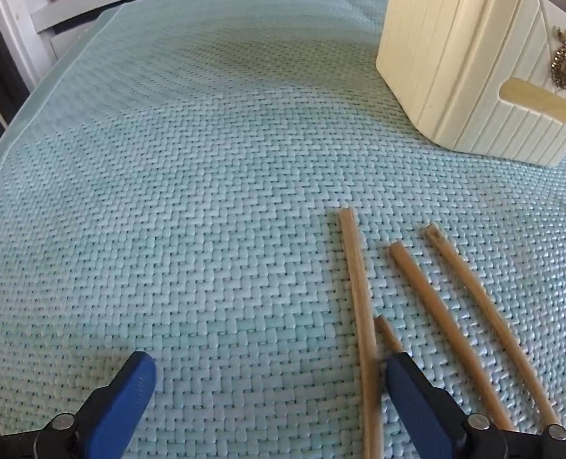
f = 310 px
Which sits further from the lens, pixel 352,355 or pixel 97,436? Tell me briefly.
It's pixel 352,355.
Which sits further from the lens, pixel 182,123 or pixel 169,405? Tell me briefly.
It's pixel 182,123.
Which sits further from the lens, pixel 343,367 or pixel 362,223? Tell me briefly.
It's pixel 362,223.
